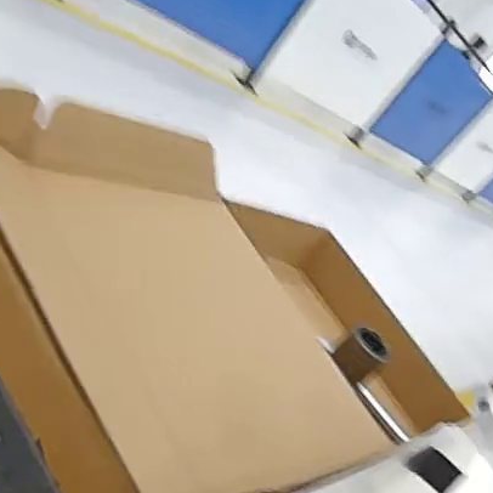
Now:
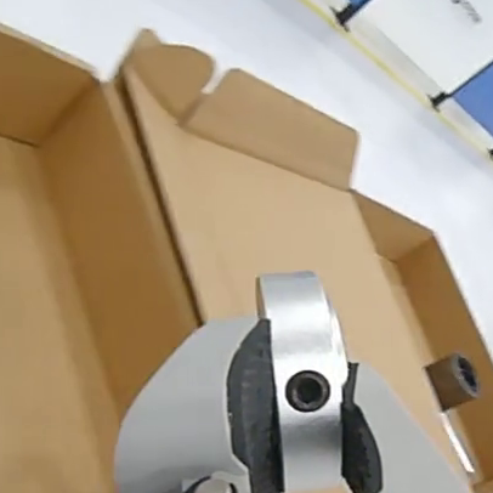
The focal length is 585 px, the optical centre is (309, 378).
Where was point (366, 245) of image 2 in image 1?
[244, 246]
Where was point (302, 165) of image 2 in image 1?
[163, 182]
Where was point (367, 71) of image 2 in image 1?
[282, 125]
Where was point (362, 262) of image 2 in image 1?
[241, 261]
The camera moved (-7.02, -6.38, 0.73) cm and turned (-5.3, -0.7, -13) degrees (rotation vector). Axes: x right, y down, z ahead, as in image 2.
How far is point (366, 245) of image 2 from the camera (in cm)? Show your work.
Match in image 1: (244, 246)
Lens distortion: small
With the camera's turn undone = (244, 246) rotated by (5.3, 0.7, 13) degrees = (288, 178)
Shift in x = 288 − 366 = -78 px
Pixels from centre = 288 − 309 = -21 px
Depth = (focal length × move right − pixels from centre × move ahead) ÷ shift = (585 × (-7.02) − (-21) × 0.73) ÷ (-78) = (-4106.7 − (-15.33)) ÷ (-78) = -4091.37 ÷ (-78) = 52.5 cm
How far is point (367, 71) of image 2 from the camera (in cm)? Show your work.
Match in image 1: (282, 125)
Lens distortion: too large to triangulate
Estimated depth ≈ 342.1 cm
